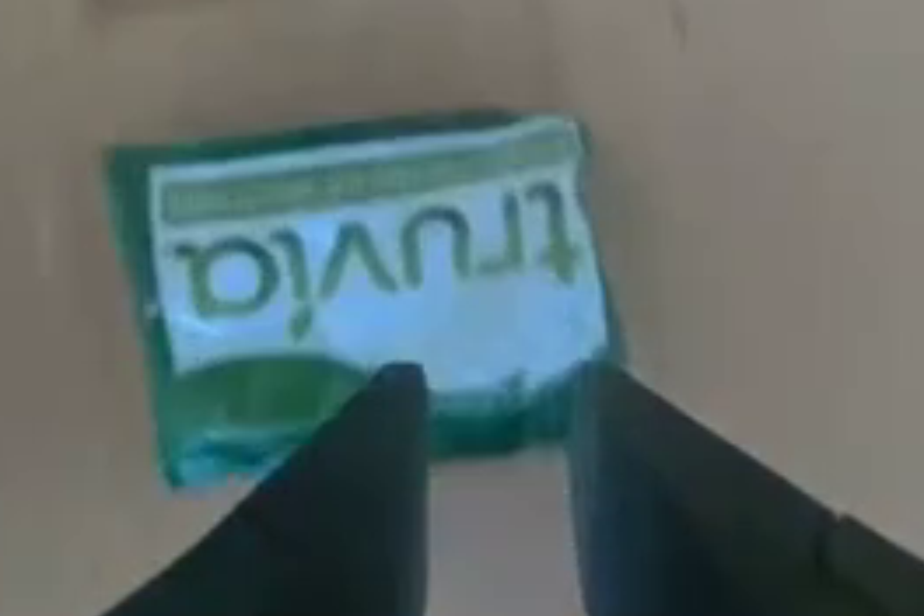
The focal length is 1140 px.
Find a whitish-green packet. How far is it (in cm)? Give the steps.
Location: (362, 246)
Opposite edges: (142, 318), (598, 269)
Size in the image = sqrt((598 - 142)**2 + (318 - 269)**2) = 459 px
True size ~ 4.4 cm
Depth = focal length * true size / size in the image = 1140 * 4.4 / 459 = 10.9 cm
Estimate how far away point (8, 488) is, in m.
0.123
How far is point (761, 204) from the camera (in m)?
0.122
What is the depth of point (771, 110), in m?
0.120
